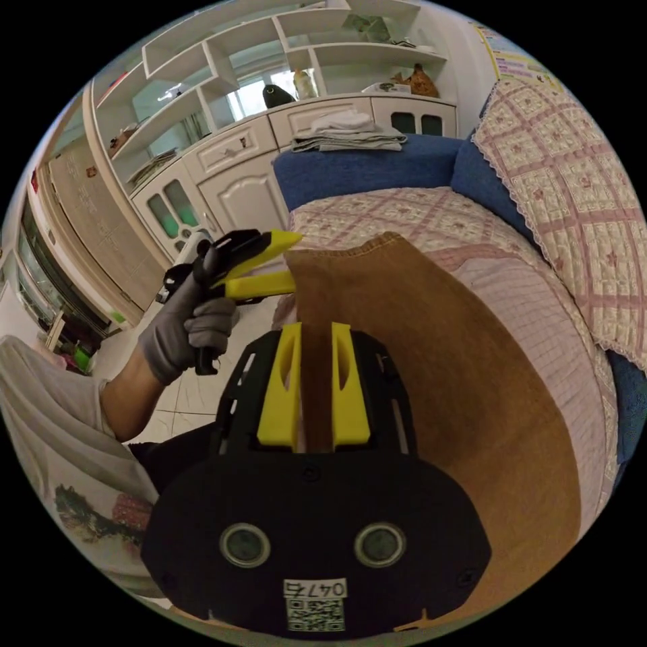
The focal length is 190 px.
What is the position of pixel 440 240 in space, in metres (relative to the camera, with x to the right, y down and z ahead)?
(0.275, -0.204, 0.362)

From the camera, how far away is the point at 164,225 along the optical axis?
3.232 ft

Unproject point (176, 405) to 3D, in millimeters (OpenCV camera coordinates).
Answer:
(-976, 513, 1002)

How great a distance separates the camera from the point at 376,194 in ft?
1.892

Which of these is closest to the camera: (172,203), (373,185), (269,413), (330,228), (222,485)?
(222,485)

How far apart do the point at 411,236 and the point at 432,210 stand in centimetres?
19.1

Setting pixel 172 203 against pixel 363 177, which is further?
pixel 172 203

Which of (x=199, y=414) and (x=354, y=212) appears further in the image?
(x=199, y=414)

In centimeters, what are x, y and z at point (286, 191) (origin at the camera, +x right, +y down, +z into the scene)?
(-13.6, -53.0, 62.0)

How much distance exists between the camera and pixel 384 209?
495 millimetres

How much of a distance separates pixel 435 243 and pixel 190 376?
1.475m

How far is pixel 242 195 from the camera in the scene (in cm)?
92.3

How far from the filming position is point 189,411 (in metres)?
0.961

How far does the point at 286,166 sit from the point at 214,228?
81.6cm

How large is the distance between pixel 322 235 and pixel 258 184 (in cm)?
80.7

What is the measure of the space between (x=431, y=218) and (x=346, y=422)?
57.8 centimetres

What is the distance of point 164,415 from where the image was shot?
979 mm

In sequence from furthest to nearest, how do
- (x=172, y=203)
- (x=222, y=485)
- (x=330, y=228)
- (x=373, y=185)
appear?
(x=172, y=203) → (x=373, y=185) → (x=330, y=228) → (x=222, y=485)

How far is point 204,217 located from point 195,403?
1.198 meters

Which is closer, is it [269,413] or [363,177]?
[269,413]

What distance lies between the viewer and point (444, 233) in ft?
1.230

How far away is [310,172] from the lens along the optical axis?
1.807 ft

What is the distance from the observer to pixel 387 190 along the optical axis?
1.921 ft
